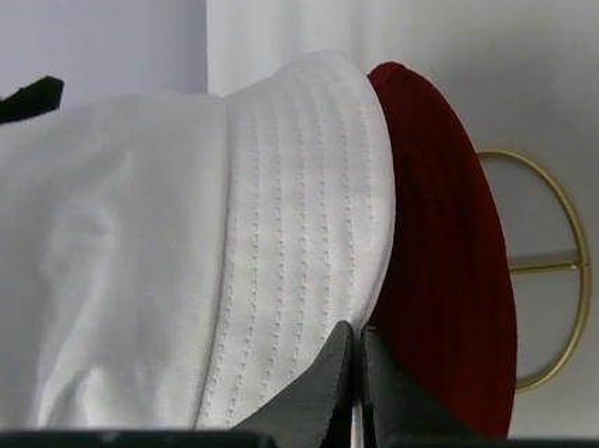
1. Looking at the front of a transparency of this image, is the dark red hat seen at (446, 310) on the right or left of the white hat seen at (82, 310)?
right
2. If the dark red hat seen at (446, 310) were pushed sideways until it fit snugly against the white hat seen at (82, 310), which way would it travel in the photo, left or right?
left
